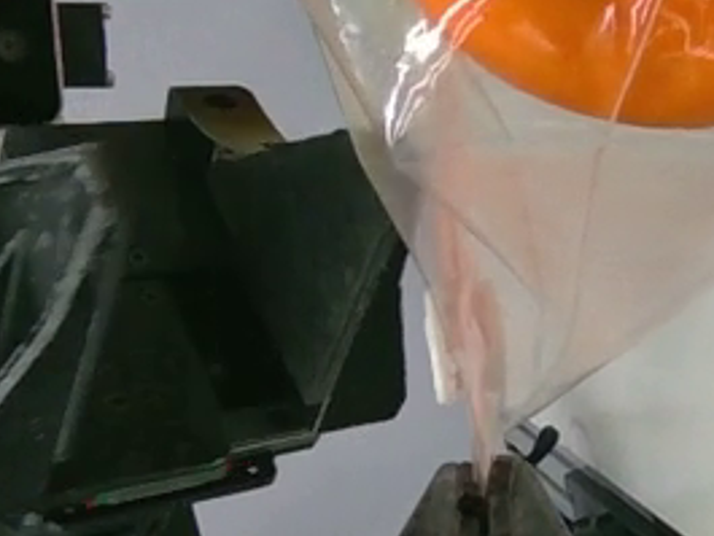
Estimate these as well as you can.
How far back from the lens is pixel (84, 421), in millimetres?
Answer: 214 millimetres
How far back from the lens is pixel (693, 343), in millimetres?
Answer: 407 millimetres
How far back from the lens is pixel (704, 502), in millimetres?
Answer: 444 millimetres
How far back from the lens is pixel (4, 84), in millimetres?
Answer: 312 millimetres
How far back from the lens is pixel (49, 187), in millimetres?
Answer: 201 millimetres
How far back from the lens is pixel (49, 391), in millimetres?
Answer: 204 millimetres
